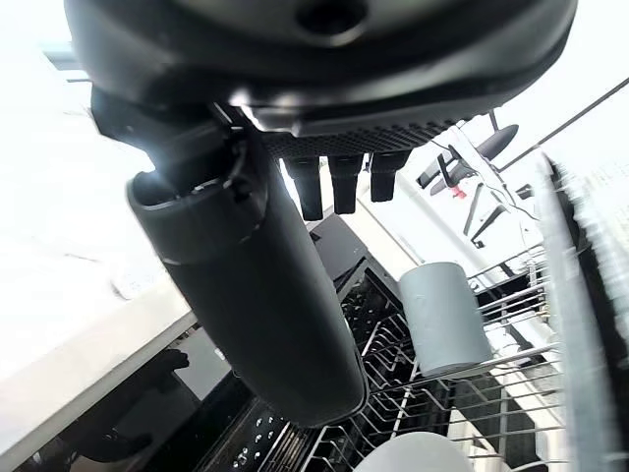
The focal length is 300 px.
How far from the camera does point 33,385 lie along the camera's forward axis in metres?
0.199

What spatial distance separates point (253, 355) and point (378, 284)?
0.461 metres

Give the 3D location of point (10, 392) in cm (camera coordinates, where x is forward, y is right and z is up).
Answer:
(19.1, -19.8, -9.6)

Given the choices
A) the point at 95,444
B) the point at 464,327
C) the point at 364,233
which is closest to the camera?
the point at 95,444

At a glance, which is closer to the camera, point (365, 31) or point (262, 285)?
point (365, 31)

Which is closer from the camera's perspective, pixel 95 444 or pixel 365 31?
pixel 365 31

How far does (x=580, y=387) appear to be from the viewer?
88 millimetres

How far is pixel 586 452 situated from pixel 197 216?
12.1 centimetres

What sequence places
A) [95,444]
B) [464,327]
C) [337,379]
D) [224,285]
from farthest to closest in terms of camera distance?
[464,327] > [95,444] > [337,379] > [224,285]

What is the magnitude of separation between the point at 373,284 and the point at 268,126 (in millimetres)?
473

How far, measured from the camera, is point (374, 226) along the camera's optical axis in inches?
23.07

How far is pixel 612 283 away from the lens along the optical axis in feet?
0.423

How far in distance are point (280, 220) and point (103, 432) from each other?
248 mm

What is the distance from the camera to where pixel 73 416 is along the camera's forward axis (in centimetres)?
19.9

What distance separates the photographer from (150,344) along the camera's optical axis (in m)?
0.247

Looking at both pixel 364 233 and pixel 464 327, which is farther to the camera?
pixel 364 233

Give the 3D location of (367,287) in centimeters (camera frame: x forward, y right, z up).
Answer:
(49.6, 9.2, -6.9)

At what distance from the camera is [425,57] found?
4.3 cm

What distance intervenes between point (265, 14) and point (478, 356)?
1.071ft

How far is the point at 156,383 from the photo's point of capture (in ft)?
0.809

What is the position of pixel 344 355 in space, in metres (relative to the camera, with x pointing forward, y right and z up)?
(0.086, 0.009, -0.032)

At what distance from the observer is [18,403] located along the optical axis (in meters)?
0.189

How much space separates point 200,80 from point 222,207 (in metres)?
0.021
